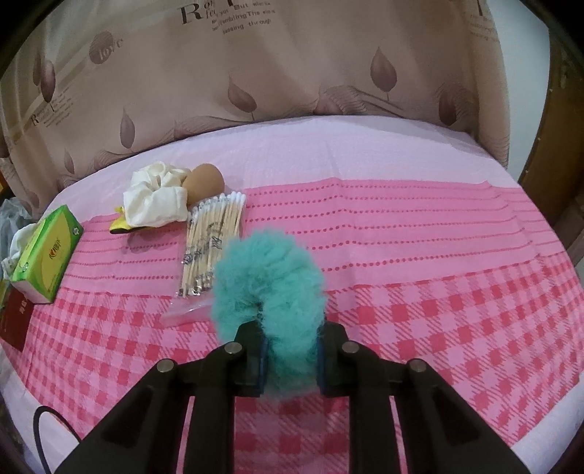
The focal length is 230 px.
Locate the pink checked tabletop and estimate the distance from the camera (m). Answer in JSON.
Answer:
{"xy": [438, 277], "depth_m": 0.143}

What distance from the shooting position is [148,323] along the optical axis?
141 mm

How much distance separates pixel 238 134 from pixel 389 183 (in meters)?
0.260

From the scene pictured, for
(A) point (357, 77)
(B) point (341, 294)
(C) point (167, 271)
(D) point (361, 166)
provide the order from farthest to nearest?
1. (A) point (357, 77)
2. (D) point (361, 166)
3. (C) point (167, 271)
4. (B) point (341, 294)

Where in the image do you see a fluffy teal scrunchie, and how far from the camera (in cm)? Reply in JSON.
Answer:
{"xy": [269, 288], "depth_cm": 10.0}

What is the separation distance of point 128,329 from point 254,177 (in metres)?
0.203

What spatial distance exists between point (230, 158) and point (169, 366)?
0.280 metres

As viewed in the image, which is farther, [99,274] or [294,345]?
[99,274]

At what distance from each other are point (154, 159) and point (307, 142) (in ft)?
0.929

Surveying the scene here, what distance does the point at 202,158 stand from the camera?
29.9cm

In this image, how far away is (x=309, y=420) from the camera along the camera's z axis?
0.095m

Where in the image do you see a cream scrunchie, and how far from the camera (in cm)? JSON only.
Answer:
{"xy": [155, 199], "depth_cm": 17.2}

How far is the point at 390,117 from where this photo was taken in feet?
1.112

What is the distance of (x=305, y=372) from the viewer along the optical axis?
84 mm

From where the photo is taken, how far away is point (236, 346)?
0.250 feet

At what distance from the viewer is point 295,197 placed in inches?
8.40

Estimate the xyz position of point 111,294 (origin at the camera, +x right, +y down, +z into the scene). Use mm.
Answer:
(-169, 44, 159)

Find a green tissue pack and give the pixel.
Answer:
[46,252]

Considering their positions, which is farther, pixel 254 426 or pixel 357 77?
pixel 357 77

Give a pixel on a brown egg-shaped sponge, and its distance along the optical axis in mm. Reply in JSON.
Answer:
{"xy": [202, 181], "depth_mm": 202}

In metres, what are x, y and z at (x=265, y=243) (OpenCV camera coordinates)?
(-0.012, -0.002, 0.110)

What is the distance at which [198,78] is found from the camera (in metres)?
0.282
